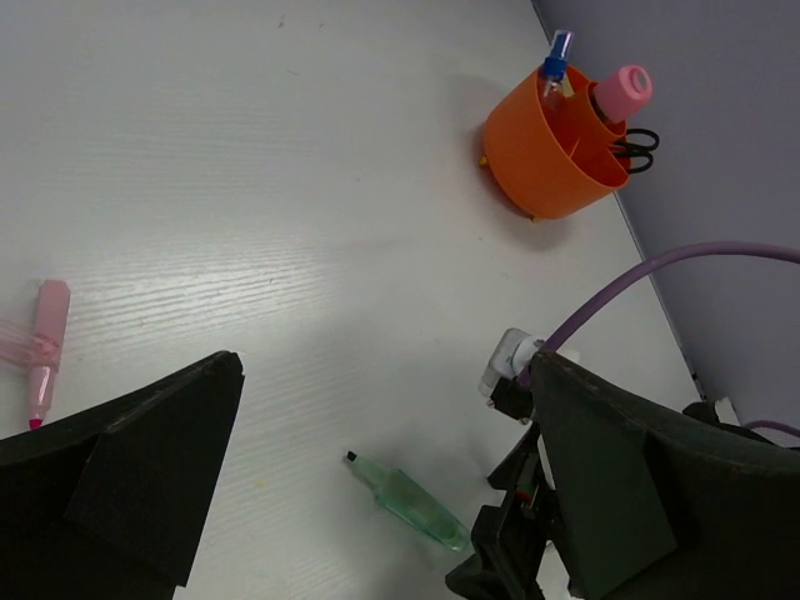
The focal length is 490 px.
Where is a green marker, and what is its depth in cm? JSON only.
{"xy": [395, 490], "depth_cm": 34.2}
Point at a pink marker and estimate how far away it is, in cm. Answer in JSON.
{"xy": [54, 293], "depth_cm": 25.5}
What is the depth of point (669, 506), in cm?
7.4
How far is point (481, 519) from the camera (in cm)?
25.5
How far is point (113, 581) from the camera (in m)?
0.086
